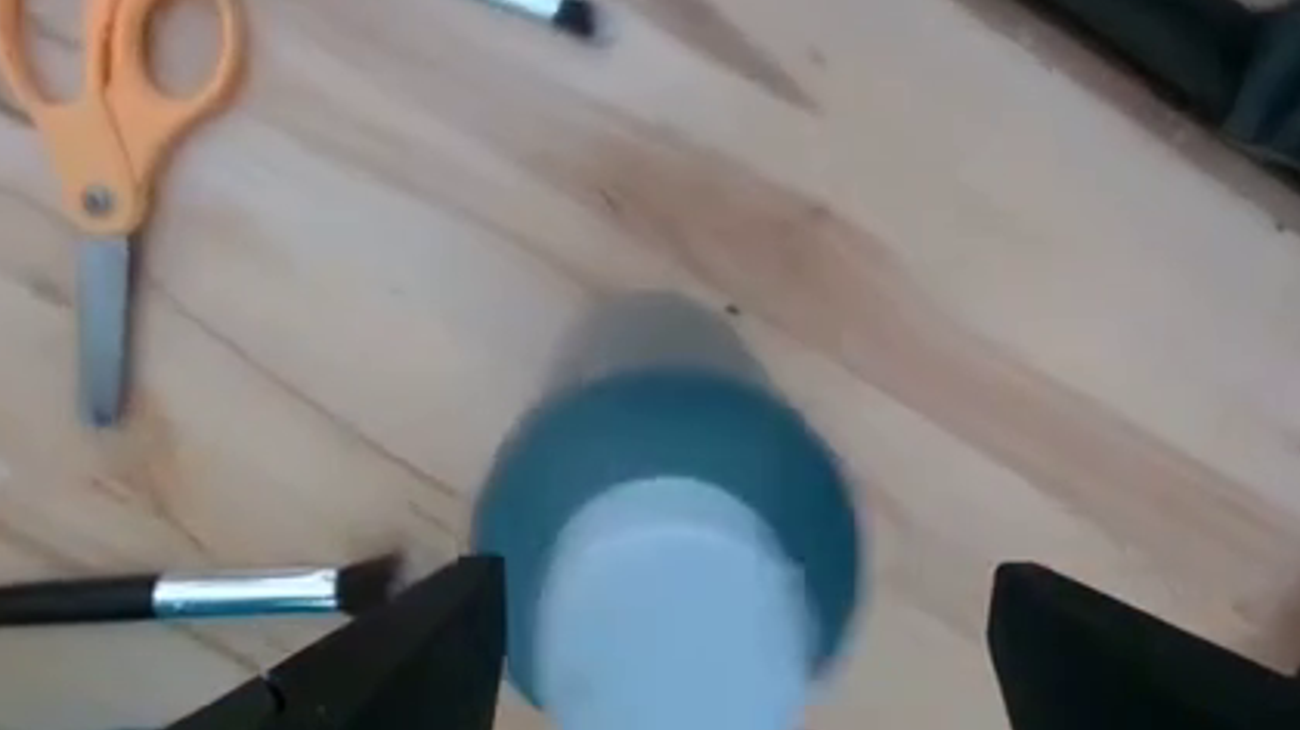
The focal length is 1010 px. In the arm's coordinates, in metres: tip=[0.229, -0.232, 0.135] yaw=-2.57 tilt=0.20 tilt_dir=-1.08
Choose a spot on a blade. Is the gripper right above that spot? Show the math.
Blade: at (109, 252)
Going straight down, the gripper lands at: (755, 597)
Gap right in the image ≈ -0.141 m
Gap up in the image ≈ 0.040 m
Image right, in the arm's axes = (cos(yaw), sin(yaw)) = (cos(-2.57), sin(-2.57)) = (-0.841, -0.541)
Image up, in the arm's axes = (-sin(yaw), cos(yaw)) = (0.541, -0.841)
Move = gap right · image right + gap up · image up = -0.141 · (-0.841, -0.541) + 0.040 · (0.541, -0.841) = (0.140, 0.043) m
Target = tip + move = (0.229, -0.232) + (0.140, 0.043) = (0.369, -0.189) m
Distance to move = √(0.140² + 0.043²) = 0.146 m
Lined up (within 0.02 m)? 0.146 ≥ 0.02, so no
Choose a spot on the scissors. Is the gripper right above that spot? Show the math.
Scissors: at (109, 128)
Going straight down, the gripper lands at: (755, 597)
Gap right in the image ≈ -0.138 m
Gap up in the image ≈ 0.068 m
Image right, in the arm's axes = (cos(yaw), sin(yaw)) = (cos(-2.57), sin(-2.57)) = (-0.841, -0.541)
Image up, in the arm's axes = (-sin(yaw), cos(yaw)) = (0.541, -0.841)
Move = gap right · image right + gap up · image up = -0.138 · (-0.841, -0.541) + 0.068 · (0.541, -0.841) = (0.153, 0.017) m
Target = tip + move = (0.229, -0.232) + (0.153, 0.017) = (0.382, -0.215) m
Distance to move = √(0.153² + 0.017²) = 0.154 m
Lined up (within 0.02 m)? 0.154 ≥ 0.02, so no
